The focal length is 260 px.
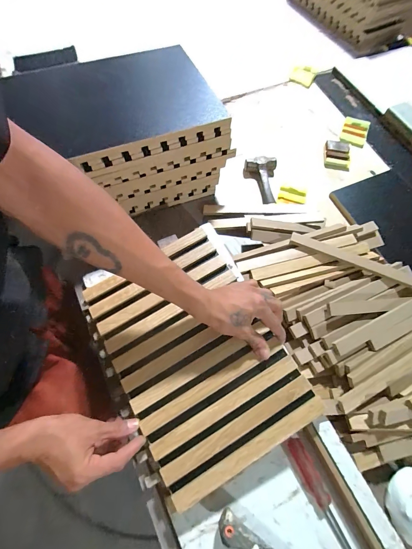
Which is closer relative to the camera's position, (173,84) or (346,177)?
(173,84)

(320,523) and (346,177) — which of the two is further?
(346,177)

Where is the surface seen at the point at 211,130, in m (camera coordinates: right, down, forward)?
(0.010, -0.247, 0.453)

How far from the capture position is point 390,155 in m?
0.682

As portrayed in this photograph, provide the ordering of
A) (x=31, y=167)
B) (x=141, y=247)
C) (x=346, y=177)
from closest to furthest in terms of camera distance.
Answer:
(x=31, y=167), (x=141, y=247), (x=346, y=177)

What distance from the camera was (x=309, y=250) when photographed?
497 mm

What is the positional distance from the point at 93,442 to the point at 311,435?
299 mm

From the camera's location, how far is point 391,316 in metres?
0.446

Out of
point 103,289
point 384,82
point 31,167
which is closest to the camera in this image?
point 31,167

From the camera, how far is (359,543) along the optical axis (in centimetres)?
36.0

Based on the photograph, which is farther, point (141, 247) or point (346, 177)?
point (346, 177)

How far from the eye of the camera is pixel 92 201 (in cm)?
26.5

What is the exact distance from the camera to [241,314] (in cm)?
35.4

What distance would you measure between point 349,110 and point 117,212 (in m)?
0.810

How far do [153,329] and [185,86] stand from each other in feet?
1.433

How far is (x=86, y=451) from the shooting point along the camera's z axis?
1.043 feet

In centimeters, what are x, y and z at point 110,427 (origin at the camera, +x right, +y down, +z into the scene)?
(-12.6, 20.3, 35.1)

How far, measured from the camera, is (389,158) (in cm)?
67.8

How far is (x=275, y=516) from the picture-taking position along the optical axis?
0.363m

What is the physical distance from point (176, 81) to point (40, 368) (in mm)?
560

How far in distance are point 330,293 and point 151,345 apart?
12.55 inches

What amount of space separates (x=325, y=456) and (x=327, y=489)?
0.046 metres

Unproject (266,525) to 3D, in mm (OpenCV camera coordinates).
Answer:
(81, 340, 358)
